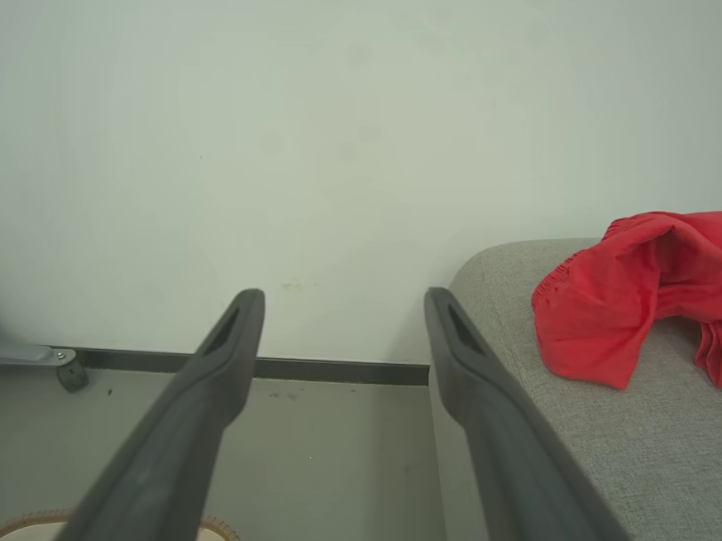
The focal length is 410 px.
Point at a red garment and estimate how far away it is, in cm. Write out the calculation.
Pixel: (673, 265)
Edges: (704, 369), (714, 212)
Size in pixels = √((714 - 704)² + (369 - 212)²) = 157 px
True size ≈ 11.7 cm
Depth = focal length × true size / size in pixels = 410 × 11.7 / 157 = 30.6 cm
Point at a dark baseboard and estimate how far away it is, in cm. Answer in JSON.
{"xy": [313, 371], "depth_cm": 75.0}
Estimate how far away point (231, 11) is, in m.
0.470
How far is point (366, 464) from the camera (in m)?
0.617
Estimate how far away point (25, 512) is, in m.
0.555
